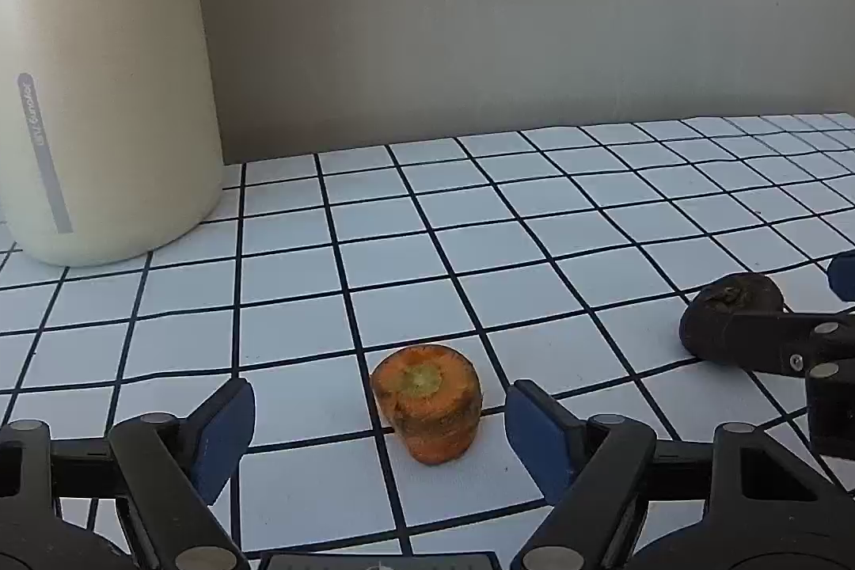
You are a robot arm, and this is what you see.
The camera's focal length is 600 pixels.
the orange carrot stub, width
roughly 30 mm
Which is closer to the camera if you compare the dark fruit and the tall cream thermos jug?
the dark fruit
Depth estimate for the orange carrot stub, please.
roughly 163 mm
